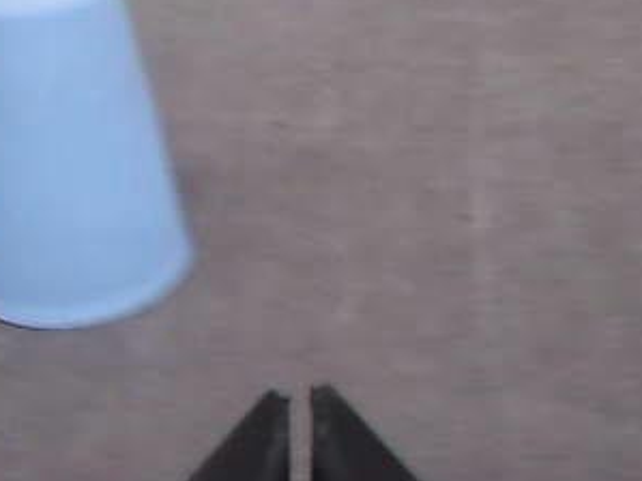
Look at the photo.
<question>In terms of distance to the camera, which is greater: the surface at (x=580, y=78) or the surface at (x=419, y=310)?
(1) the surface at (x=580, y=78)
(2) the surface at (x=419, y=310)</question>
<answer>1</answer>
<question>Give me the depth of the surface at (x=409, y=398).
(1) 30.3 centimeters
(2) 46.6 centimeters</question>
<answer>1</answer>
<question>Can you estimate how far the surface at (x=331, y=316) is from the surface at (x=409, y=398)?
(1) 4.6 centimeters
(2) 10.2 centimeters
(3) 6.8 centimeters</question>
<answer>1</answer>
<question>Nearer to camera: the surface at (x=3, y=449), or the surface at (x=531, y=258)?
(1) the surface at (x=531, y=258)
(2) the surface at (x=3, y=449)</question>
<answer>2</answer>
<question>what is distance of the surface at (x=331, y=316) to the camera
(1) 66.1 centimeters
(2) 130.3 centimeters
(3) 17.0 centimeters
(4) 33.6 centimeters</question>
<answer>4</answer>
<question>20 centimeters: is the surface at (x=181, y=232) farther than that from the camera?
(1) No
(2) Yes</question>
<answer>2</answer>
<question>Compute the norm of the vector from the surface at (x=181, y=232) to the surface at (x=580, y=78).
(1) 12.9 centimeters
(2) 24.0 centimeters</question>
<answer>2</answer>
<question>Distance between the surface at (x=3, y=449) and the surface at (x=531, y=258) please
(1) 28.7 centimeters
(2) 42.1 centimeters
(3) 13.3 centimeters
(4) 19.5 centimeters</question>
<answer>4</answer>
